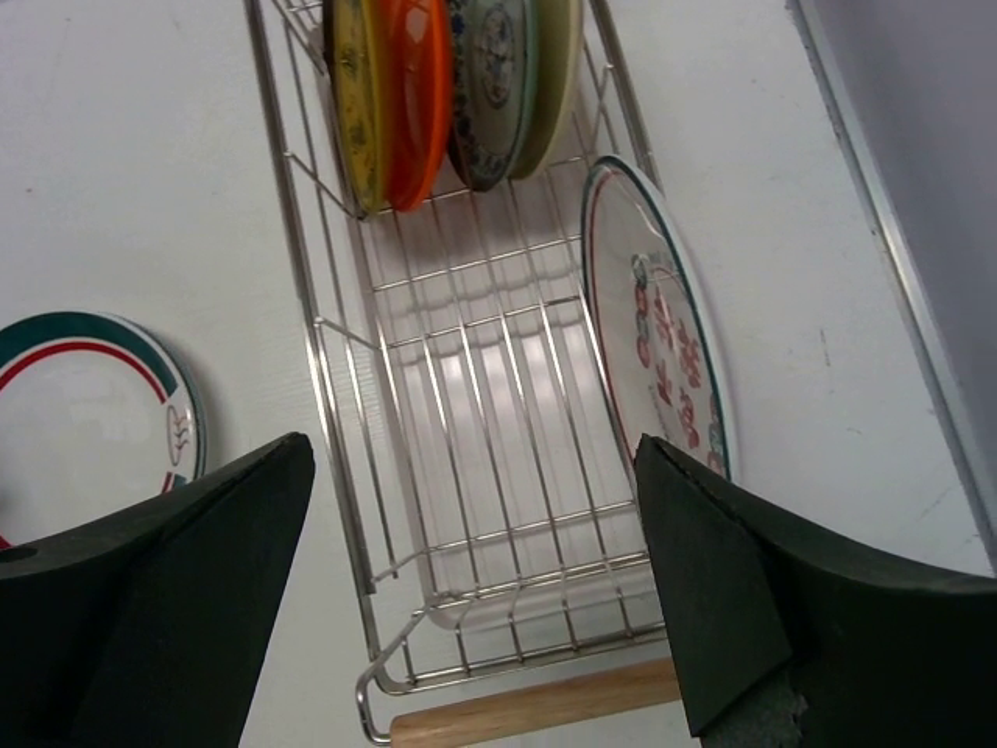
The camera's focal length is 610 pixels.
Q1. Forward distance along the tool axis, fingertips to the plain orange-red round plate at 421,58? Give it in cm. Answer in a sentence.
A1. Projected onto the approach axis, the distance from the fingertips to the plain orange-red round plate at 421,58 comes to 22.9 cm.

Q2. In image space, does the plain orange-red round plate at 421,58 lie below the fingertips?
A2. No.

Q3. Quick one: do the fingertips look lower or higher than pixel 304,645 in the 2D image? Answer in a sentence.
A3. The fingertips are higher in the 2D image.

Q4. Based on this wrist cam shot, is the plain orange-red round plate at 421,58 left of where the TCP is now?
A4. Yes.

